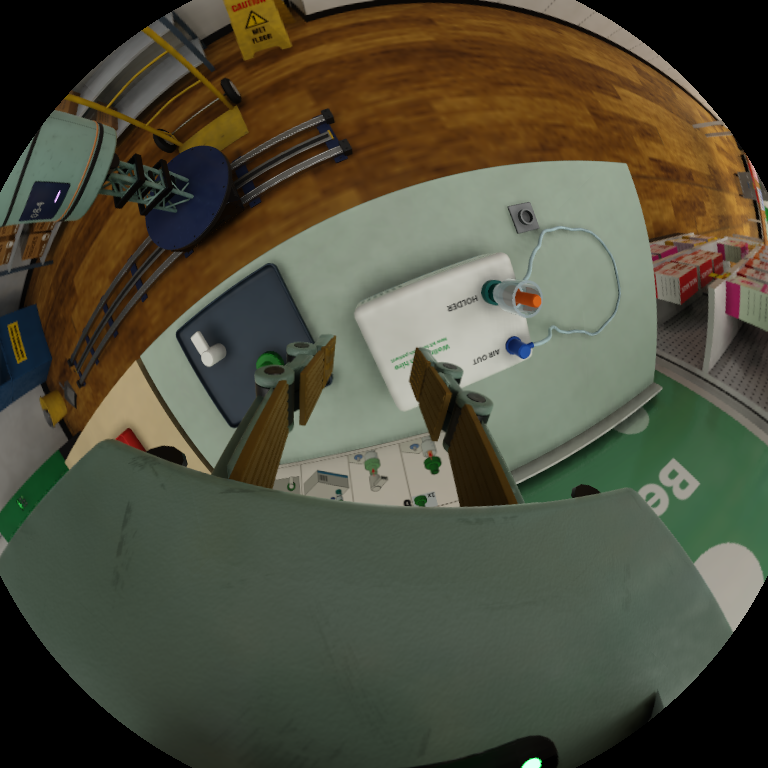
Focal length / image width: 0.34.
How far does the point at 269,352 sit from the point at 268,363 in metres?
0.022

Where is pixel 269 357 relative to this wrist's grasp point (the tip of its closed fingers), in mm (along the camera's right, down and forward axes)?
(-174, -30, 183)

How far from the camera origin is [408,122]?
77.5 cm

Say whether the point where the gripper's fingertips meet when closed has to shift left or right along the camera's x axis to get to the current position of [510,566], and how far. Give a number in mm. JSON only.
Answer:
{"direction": "right", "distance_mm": 23}

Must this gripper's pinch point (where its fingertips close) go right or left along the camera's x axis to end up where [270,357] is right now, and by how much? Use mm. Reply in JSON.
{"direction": "left", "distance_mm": 172}

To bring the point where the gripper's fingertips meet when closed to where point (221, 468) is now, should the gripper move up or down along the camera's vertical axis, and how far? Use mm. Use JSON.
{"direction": "down", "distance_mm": 39}

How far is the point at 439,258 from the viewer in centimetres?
35.6

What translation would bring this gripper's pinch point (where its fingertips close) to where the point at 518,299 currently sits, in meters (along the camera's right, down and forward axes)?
(0.143, -0.073, 0.027)

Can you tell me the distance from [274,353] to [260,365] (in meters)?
0.034

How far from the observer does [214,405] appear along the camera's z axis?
0.435 metres

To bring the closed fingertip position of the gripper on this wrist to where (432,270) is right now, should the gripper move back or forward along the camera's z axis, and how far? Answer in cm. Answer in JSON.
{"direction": "forward", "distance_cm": 16.4}

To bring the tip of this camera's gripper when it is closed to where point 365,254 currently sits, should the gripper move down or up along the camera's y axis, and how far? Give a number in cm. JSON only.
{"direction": "up", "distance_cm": 17.9}

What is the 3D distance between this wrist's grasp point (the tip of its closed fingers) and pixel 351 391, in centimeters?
24.3

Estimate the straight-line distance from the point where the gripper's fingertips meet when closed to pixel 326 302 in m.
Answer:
0.224

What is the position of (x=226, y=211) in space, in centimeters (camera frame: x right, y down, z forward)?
(-66.3, -72.6, 77.5)

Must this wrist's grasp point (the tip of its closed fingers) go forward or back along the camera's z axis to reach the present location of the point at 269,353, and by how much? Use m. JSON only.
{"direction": "forward", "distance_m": 0.184}

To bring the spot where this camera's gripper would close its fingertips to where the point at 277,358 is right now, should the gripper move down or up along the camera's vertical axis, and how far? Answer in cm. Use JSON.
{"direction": "up", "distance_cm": 2.8}

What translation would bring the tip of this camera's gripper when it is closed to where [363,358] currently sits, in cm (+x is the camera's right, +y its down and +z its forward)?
(-2.5, -2.9, 21.5)

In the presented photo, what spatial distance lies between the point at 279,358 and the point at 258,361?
36 millimetres

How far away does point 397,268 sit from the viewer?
0.360m
